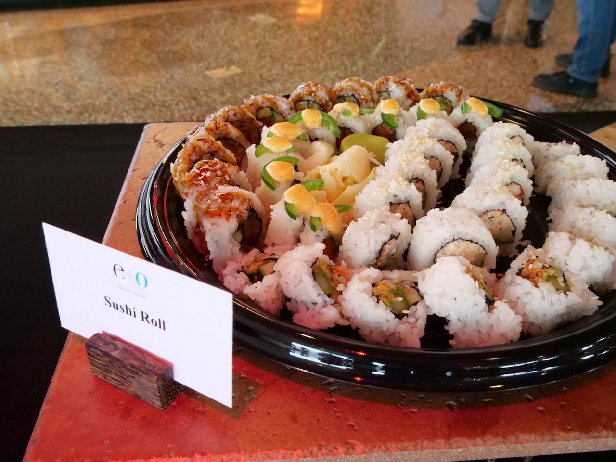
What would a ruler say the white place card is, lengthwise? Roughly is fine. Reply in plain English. Best guess, 3 inches.
